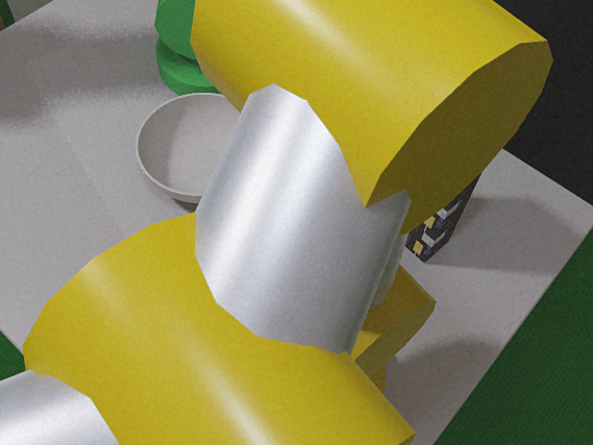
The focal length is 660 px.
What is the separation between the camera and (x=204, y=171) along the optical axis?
2.508 ft

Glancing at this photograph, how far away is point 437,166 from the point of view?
0.25m

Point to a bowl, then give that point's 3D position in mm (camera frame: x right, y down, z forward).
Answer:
[184,143], at (-133, -95, 780)

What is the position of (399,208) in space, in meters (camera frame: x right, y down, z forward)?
(0.039, -0.005, 0.246)

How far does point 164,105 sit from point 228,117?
0.252 feet

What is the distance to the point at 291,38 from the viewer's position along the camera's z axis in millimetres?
234

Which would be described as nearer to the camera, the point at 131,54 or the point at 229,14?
the point at 229,14

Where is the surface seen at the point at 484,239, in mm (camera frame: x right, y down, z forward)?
(211, 19, 741)

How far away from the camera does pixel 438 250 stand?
728 millimetres

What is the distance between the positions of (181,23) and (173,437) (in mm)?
606

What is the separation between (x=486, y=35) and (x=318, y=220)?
3.26 inches

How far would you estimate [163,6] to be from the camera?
70.6 cm

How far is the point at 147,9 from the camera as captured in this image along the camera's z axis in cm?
90.9

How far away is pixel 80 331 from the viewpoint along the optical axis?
0.720 ft

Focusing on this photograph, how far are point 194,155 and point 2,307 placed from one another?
264mm

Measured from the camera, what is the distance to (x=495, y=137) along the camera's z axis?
10.73 inches

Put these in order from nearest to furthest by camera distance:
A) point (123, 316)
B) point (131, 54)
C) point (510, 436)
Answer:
point (123, 316) < point (131, 54) < point (510, 436)

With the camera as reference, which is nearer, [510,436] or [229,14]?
[229,14]
